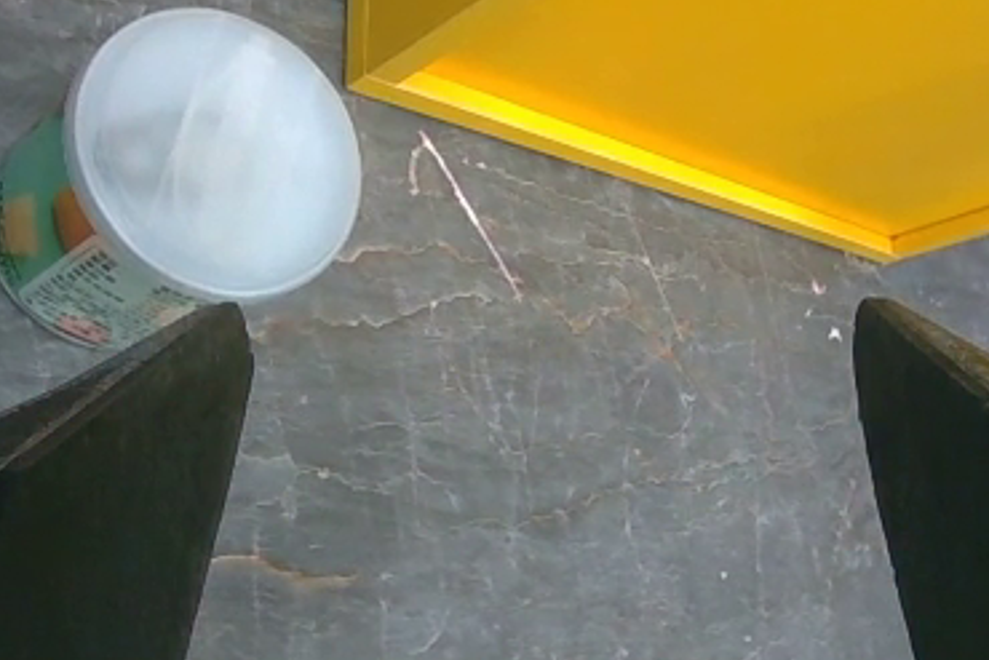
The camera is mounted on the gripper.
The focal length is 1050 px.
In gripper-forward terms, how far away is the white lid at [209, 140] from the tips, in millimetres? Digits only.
73
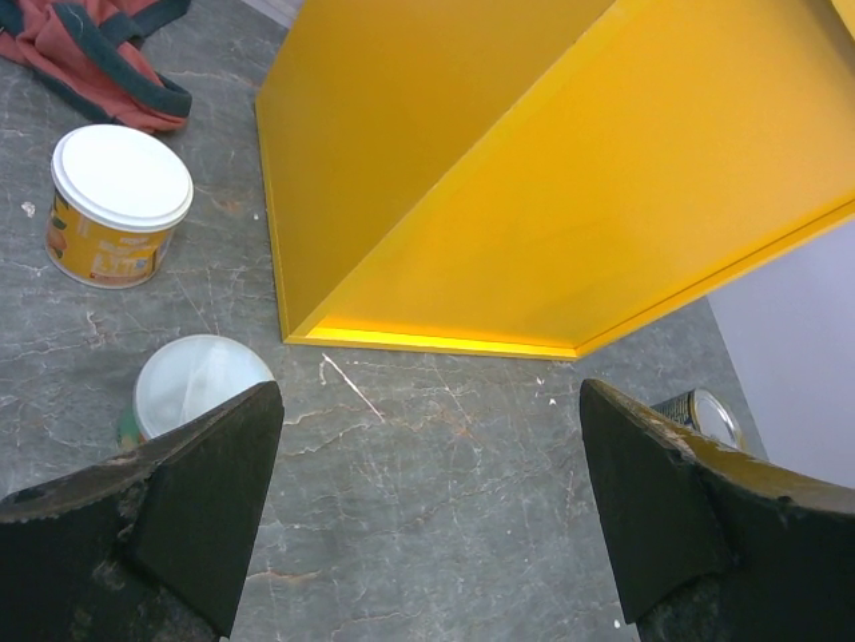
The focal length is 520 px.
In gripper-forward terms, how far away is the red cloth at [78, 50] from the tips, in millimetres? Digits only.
256
